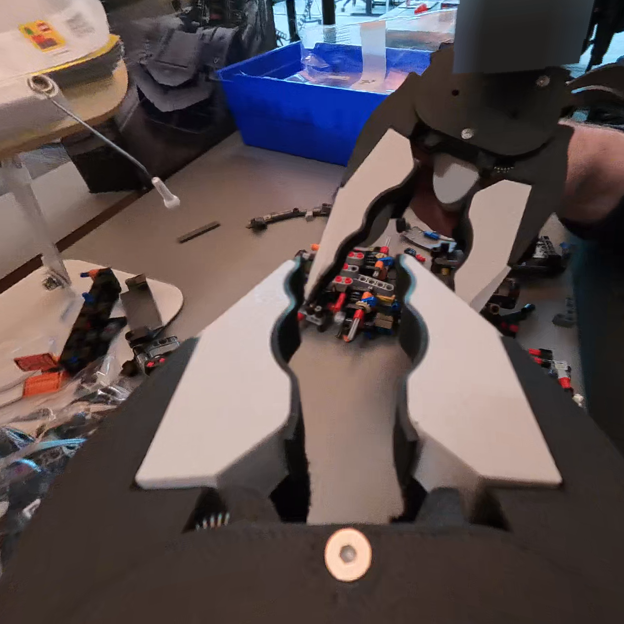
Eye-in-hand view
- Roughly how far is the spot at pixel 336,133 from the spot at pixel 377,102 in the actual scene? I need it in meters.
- ~0.07 m
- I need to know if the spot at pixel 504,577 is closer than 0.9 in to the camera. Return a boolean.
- False
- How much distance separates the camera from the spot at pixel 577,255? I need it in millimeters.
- ~331 mm
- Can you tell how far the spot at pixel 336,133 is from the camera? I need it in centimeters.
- ~47 cm
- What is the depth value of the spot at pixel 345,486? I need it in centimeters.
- ~22 cm
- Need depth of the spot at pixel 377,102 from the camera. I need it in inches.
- ~16 in
